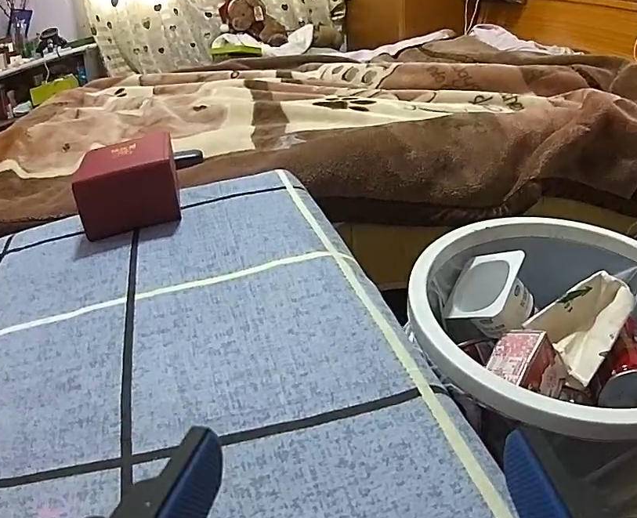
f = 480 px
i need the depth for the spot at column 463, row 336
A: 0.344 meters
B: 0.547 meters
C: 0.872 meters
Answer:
A: 0.344 meters
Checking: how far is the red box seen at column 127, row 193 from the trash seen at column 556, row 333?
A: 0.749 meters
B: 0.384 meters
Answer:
B: 0.384 meters
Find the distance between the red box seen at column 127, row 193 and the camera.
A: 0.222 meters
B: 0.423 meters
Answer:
B: 0.423 meters
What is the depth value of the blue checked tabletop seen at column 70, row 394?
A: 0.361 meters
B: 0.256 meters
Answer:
B: 0.256 meters
